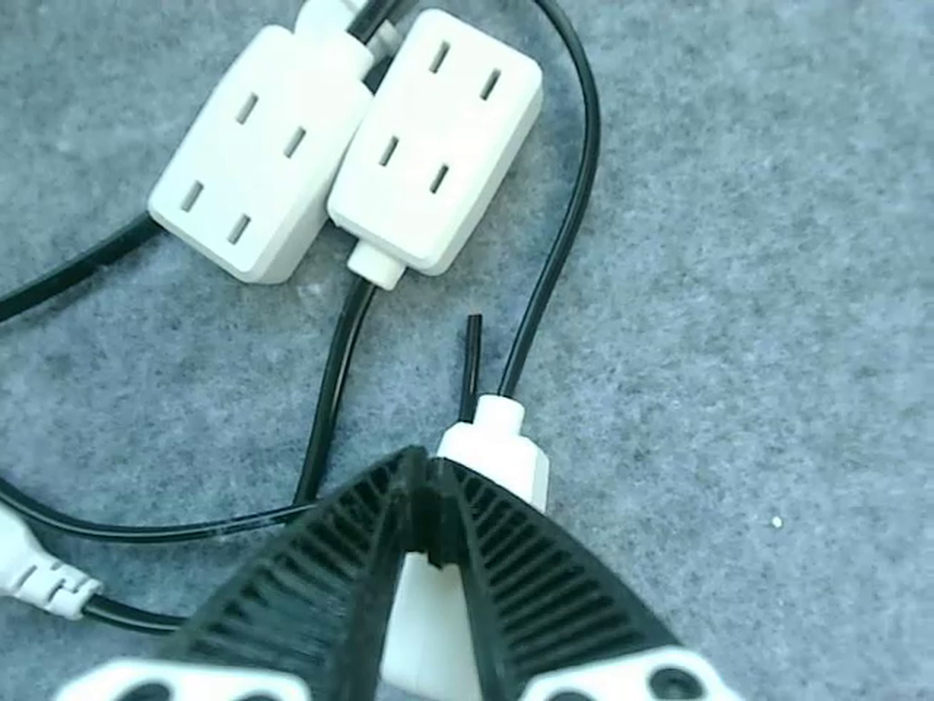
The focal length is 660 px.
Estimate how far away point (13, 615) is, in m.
0.154
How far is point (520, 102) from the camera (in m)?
0.131
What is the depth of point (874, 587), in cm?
13.4
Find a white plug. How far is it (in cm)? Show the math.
Pixel: (456, 108)
Opposite edges: (363, 277), (493, 38)
Size in pixels = √((493 − 363)² + (277 − 38)²) = 272 px
True size ≈ 5.5 cm
Distance from the camera = focal length × true size / size in pixels = 660 × 5.5 / 272 = 13.3 cm
